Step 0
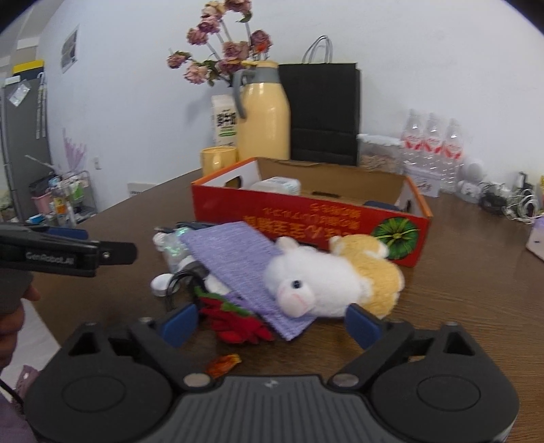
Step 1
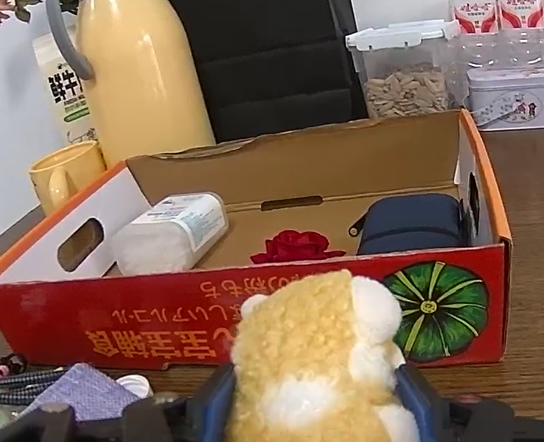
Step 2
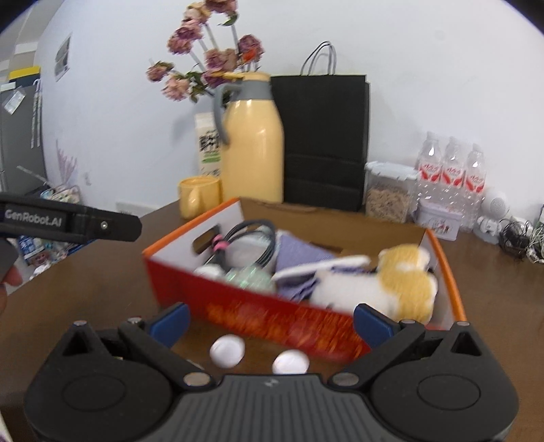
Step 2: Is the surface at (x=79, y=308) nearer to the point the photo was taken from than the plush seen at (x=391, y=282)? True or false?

False

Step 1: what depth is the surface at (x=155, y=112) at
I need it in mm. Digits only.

564

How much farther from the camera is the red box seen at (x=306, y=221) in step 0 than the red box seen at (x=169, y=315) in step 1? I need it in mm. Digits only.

47

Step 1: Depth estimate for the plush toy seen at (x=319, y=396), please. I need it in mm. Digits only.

108

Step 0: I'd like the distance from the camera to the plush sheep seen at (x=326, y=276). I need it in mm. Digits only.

189

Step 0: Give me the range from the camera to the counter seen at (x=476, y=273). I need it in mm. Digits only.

276

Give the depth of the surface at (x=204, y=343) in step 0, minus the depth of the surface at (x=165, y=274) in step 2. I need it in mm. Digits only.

-49

